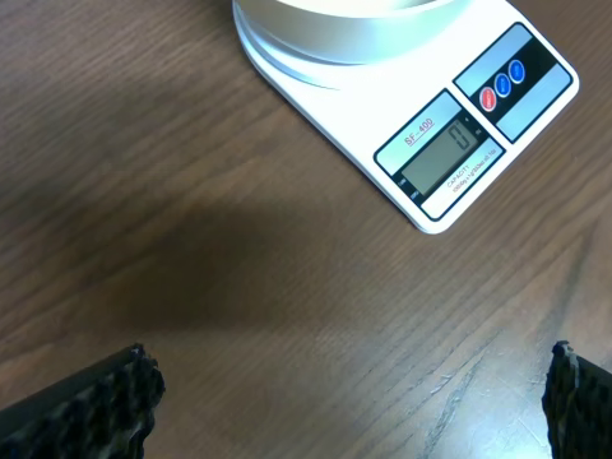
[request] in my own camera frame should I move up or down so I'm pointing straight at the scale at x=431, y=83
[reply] up
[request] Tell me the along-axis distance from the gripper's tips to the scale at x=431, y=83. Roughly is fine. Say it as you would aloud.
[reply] two hundred millimetres
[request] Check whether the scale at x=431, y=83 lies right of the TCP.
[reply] yes
